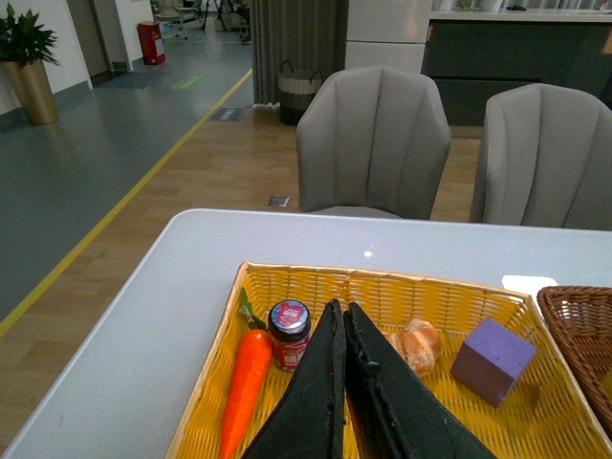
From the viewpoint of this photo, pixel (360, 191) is 1.09 m away.
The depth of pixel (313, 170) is 1.04 m.
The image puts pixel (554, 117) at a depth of 0.94 m.
